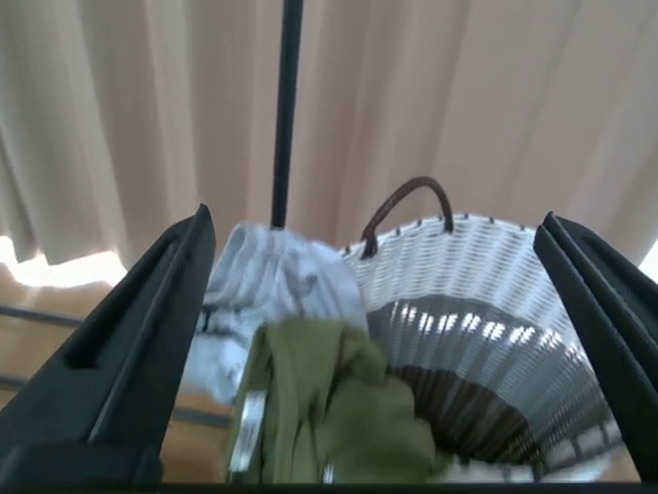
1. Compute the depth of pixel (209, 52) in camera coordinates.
about 77.2 centimetres
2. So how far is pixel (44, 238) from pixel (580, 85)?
about 112.9 centimetres
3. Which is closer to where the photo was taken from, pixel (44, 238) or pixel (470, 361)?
pixel (470, 361)
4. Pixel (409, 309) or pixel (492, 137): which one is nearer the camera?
pixel (409, 309)
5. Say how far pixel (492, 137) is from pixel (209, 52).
about 54.8 centimetres
